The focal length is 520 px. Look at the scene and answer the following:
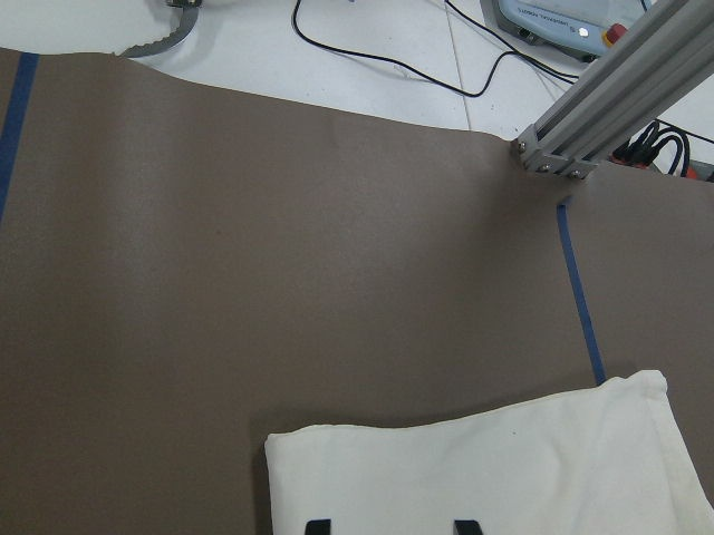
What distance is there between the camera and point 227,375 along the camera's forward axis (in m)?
0.292

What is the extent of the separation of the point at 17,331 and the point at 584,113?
0.388 metres

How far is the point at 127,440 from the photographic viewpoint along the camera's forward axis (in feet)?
0.857

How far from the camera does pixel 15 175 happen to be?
29.4 centimetres

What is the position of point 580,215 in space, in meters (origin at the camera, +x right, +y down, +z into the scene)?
(0.192, -0.047, 0.446)

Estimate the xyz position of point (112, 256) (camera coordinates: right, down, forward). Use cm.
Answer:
(-14.0, -0.8, 29.5)

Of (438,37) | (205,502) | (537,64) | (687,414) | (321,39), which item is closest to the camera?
(205,502)

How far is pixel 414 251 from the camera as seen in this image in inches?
14.60

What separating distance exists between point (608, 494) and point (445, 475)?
0.403 feet

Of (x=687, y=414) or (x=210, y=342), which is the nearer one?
(x=210, y=342)

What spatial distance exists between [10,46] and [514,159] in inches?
17.35

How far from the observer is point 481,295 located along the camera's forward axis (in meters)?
0.376

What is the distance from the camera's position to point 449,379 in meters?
0.339

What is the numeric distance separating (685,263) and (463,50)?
0.366 m

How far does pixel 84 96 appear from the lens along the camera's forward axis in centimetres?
32.8

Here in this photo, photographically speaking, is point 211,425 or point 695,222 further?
point 695,222

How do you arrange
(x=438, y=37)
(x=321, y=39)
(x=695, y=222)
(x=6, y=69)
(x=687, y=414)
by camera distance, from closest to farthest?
(x=6, y=69) < (x=687, y=414) < (x=695, y=222) < (x=321, y=39) < (x=438, y=37)

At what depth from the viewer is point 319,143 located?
1.245 ft

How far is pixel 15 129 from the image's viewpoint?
0.305 meters

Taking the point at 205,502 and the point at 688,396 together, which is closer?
the point at 205,502

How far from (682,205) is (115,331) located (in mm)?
510

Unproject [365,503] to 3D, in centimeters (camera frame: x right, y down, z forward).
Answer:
(0.4, 12.9, 28.8)

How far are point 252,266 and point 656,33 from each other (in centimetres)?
29.6
